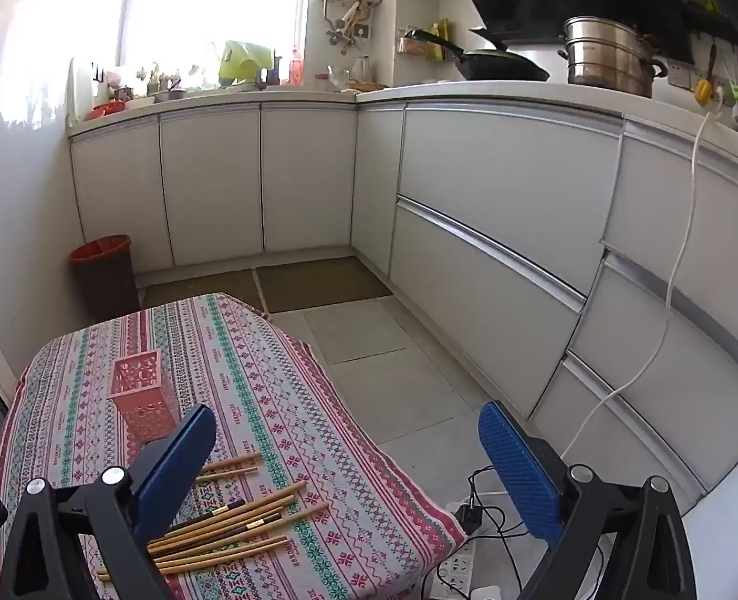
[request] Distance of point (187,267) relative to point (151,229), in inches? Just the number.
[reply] 9.4
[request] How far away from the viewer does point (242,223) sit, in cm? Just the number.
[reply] 124.5
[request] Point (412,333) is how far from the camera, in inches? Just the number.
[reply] 42.1
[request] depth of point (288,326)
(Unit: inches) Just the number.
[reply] 41.2
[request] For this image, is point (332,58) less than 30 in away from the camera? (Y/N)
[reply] N.
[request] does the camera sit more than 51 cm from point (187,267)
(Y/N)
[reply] Y.
